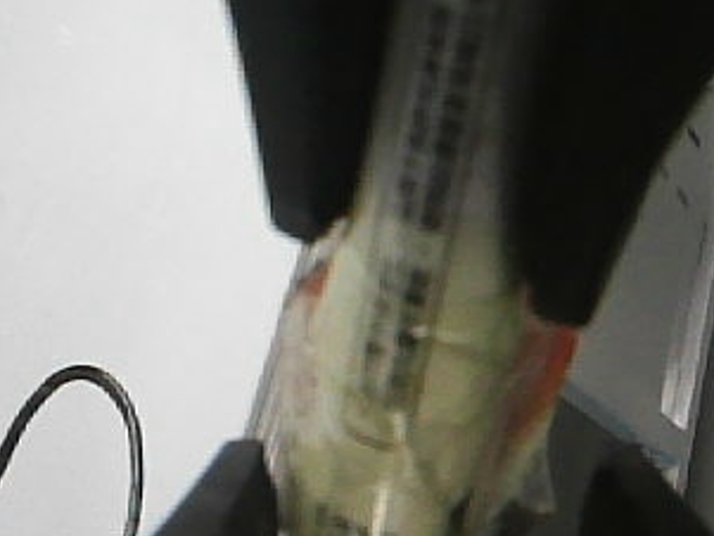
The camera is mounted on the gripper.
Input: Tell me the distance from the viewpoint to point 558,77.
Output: 0.074 meters, roughly.
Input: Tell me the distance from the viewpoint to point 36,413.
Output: 0.279 meters, roughly.
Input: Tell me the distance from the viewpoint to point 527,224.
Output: 0.083 meters, roughly.
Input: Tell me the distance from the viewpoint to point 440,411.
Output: 0.091 meters, roughly.
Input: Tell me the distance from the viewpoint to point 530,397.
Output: 0.101 meters, roughly.
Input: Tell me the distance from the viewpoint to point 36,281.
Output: 0.282 meters, roughly.
